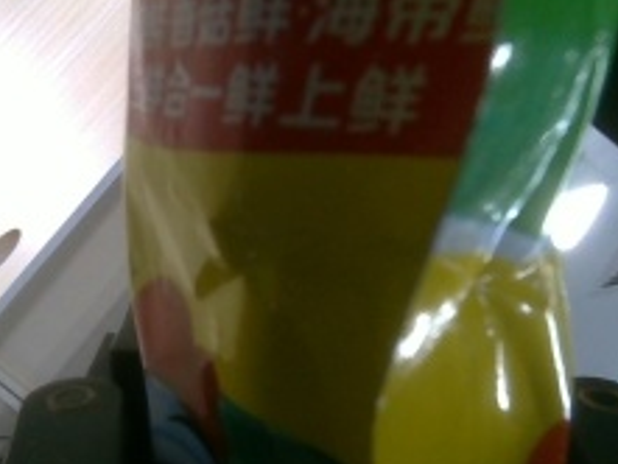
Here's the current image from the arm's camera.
how far away is the bag at x=325, y=216 from the camera in this shot
Report lengths in mm. Digits only.
=> 53
What's the distance from my viewpoint to the point at x=121, y=37? Report lengths in mm. Digits only.
=> 427
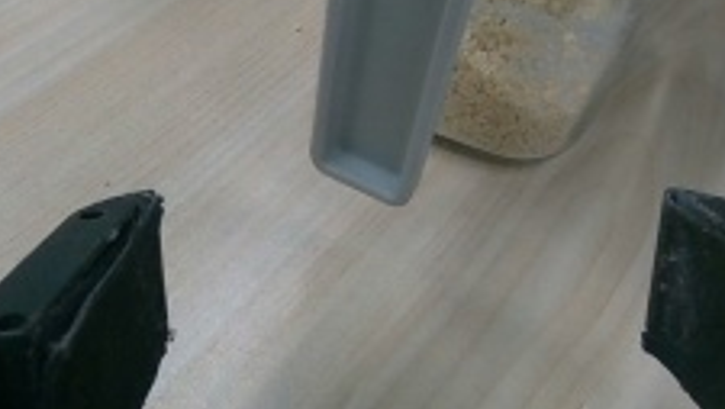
how far away is the point at x=252, y=233 from the camera in this shot
Report lengths in mm. Digits only.
=> 155
What's the distance from my viewpoint to the point at x=33, y=194? Report lengths in mm. Digits only.
=> 155
